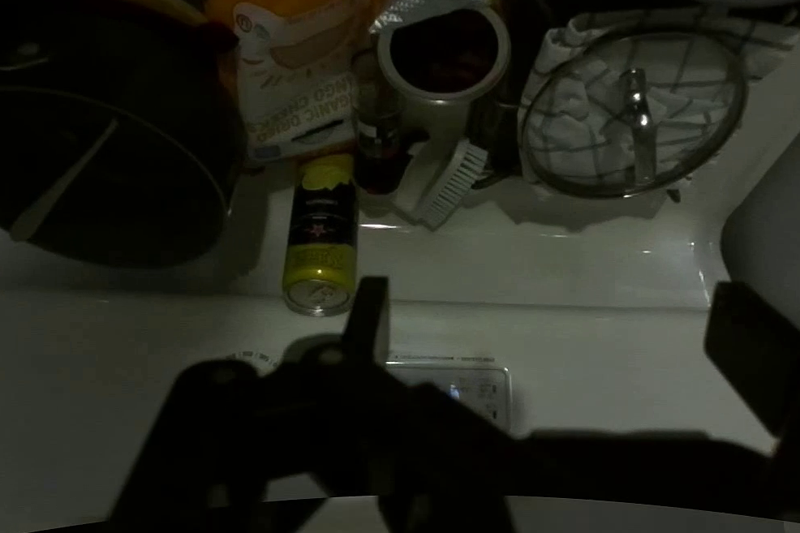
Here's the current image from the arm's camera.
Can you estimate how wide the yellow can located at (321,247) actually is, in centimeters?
approximately 5.5 cm

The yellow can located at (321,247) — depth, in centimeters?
approximately 46.3 cm

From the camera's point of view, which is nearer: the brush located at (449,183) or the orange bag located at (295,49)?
the orange bag

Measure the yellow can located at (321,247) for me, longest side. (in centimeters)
approximately 13.9 cm

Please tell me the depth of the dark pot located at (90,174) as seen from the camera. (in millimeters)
approximately 420 mm

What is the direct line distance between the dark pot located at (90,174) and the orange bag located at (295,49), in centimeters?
approximately 17.4 cm

